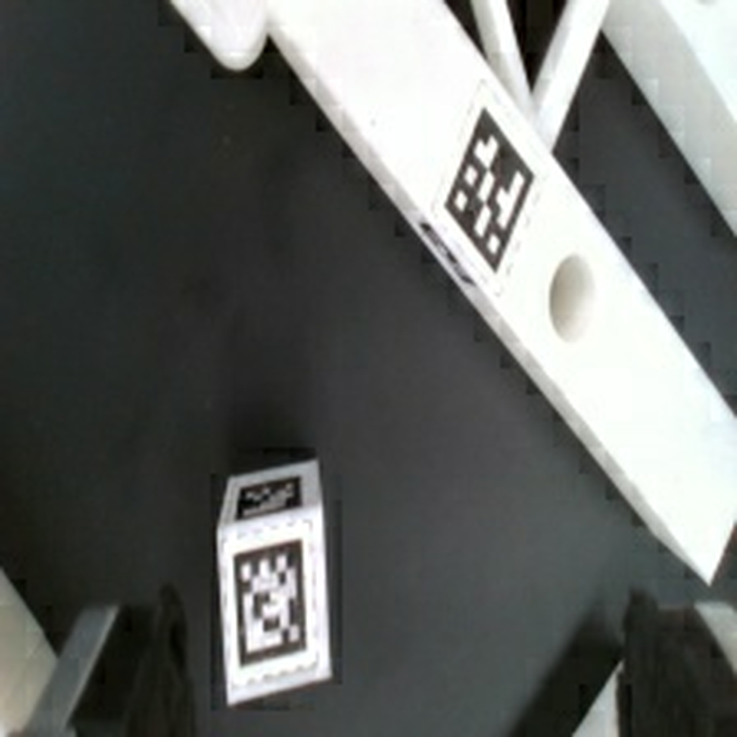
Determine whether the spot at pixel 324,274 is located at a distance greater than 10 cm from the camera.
Yes.
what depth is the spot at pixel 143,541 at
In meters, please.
Around 0.175 m.
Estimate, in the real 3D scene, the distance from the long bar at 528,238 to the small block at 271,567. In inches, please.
Around 3.7 in.
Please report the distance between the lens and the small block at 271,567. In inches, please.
Around 6.0 in.
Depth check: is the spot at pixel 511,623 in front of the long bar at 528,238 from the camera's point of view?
No.
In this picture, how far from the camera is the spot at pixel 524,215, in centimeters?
Around 15.5 cm.
